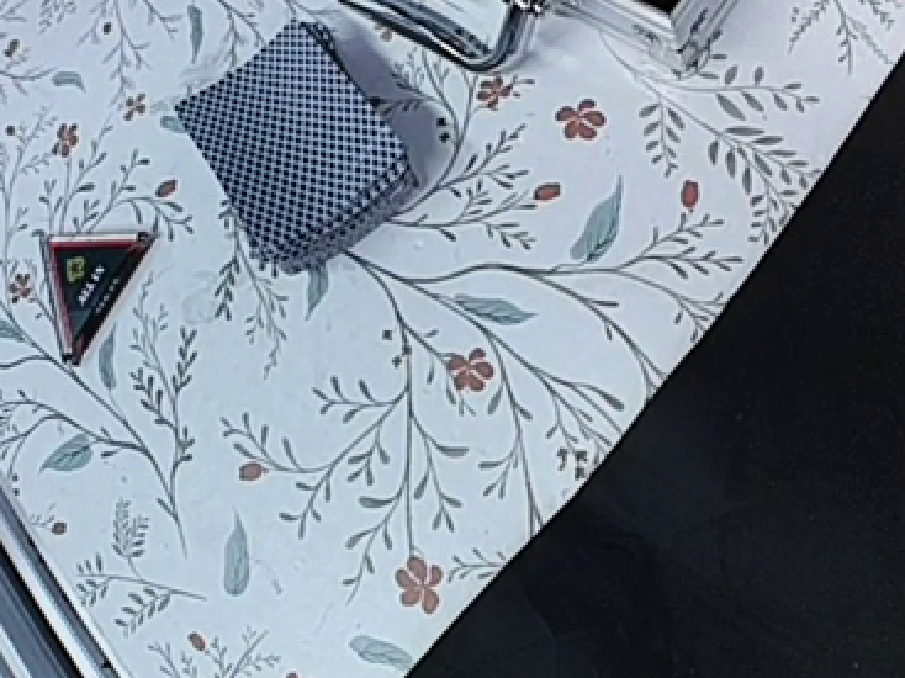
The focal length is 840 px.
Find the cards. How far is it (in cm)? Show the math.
Location: (307, 141)
Endpoints: (227, 196), (372, 99)
Size in pixels = √((372 − 227)² + (196 − 99)²) = 174 px
Real size ≈ 6.3 cm
Depth = focal length × real size ÷ size in pixels = 840 × 6.3 ÷ 174 = 30.4 cm
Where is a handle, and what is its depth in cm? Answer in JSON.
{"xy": [447, 6], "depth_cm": 31.3}
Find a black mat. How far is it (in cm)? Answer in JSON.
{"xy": [903, 447], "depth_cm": 21.7}
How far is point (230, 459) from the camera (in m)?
0.313
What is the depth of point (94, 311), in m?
0.358
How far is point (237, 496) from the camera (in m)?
0.309
